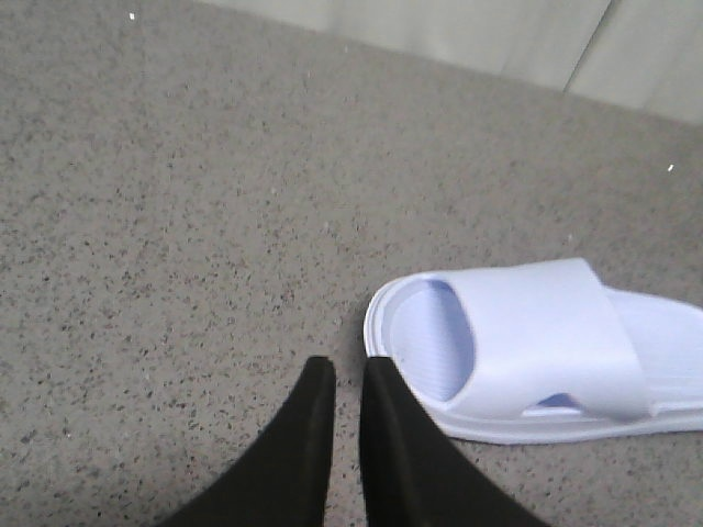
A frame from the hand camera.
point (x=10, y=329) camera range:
25.1 centimeters
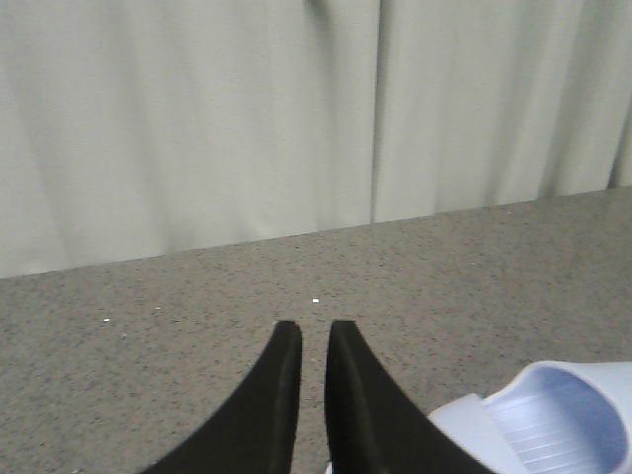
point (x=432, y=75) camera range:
55.1 centimeters
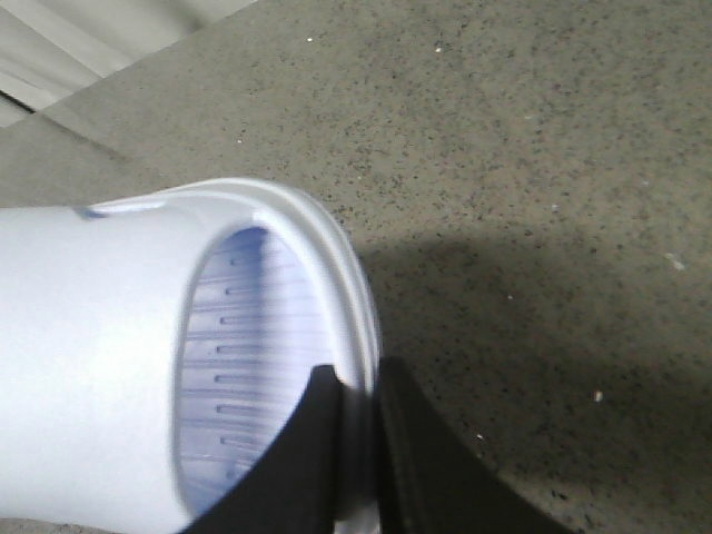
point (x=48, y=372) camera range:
12.8 centimeters
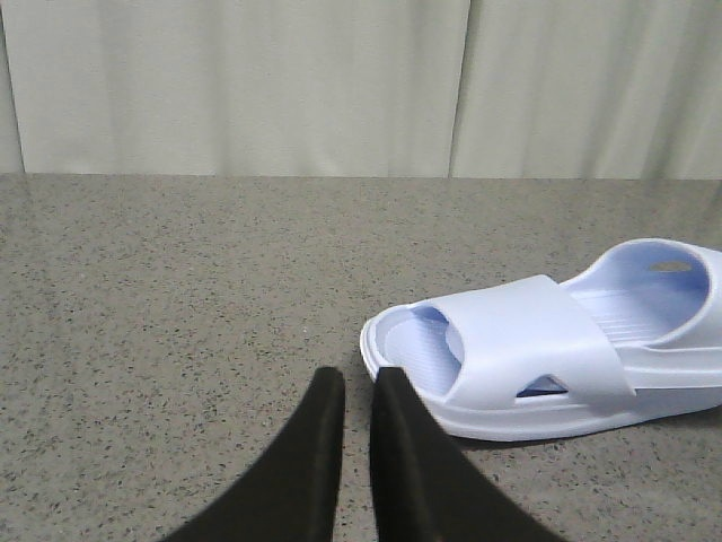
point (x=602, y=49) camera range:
62.3 centimeters
